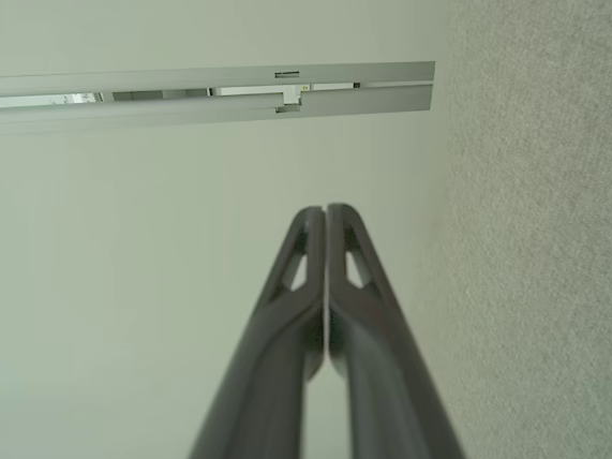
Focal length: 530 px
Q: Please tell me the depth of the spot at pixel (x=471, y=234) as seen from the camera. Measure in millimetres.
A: The depth is 339 mm.
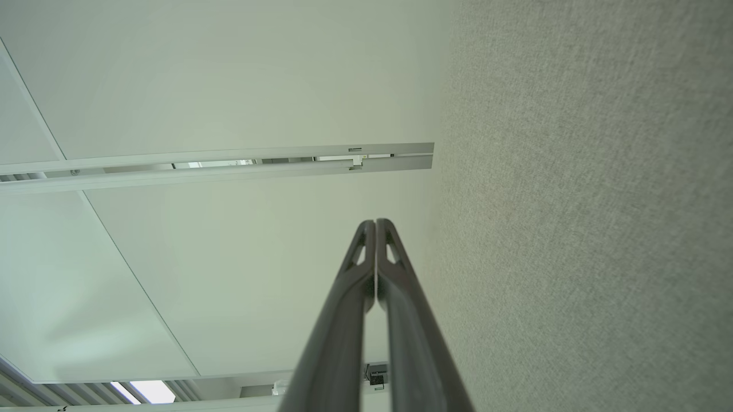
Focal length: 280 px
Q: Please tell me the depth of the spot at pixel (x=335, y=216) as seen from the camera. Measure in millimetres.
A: The depth is 863 mm.
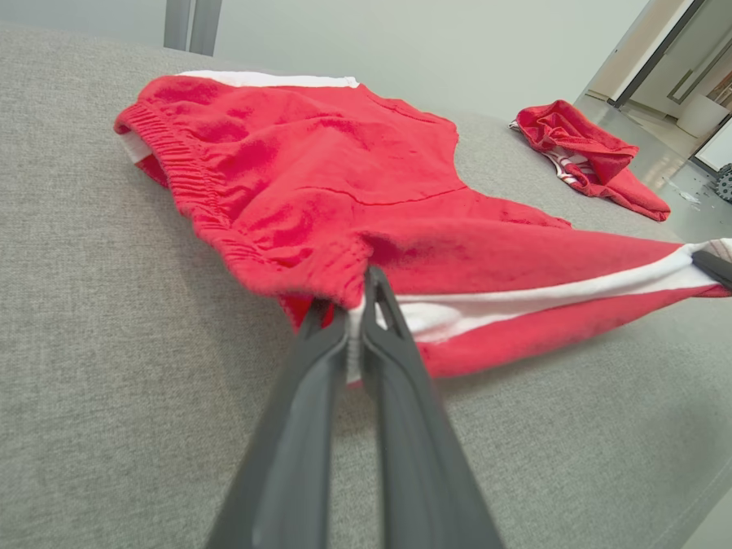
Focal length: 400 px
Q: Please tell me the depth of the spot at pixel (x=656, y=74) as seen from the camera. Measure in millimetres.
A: The depth is 3806 mm.
